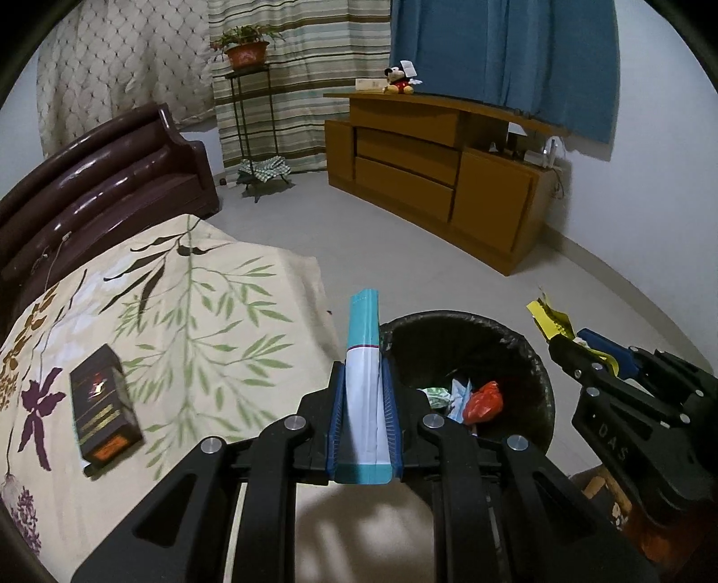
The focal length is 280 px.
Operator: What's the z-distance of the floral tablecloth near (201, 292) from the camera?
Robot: Looking through the camera, the floral tablecloth near (201, 292) is about 220 millimeters away.
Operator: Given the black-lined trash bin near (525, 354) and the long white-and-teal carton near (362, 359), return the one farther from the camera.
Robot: Of the black-lined trash bin near (525, 354) and the long white-and-teal carton near (362, 359), the one with the larger depth is the black-lined trash bin.
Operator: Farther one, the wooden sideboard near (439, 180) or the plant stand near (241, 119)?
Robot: Out of the wooden sideboard near (439, 180) and the plant stand near (241, 119), the one further from the camera is the plant stand.
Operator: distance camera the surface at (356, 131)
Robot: The surface at (356, 131) sits 1348 millimeters from the camera.
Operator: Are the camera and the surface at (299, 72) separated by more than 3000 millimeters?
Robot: nope
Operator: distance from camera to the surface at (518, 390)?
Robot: The camera is separated from the surface at (518, 390) by 293 millimeters.
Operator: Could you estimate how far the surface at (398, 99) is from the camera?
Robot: Along the camera's viewing axis, the surface at (398, 99) is 966 millimeters out.
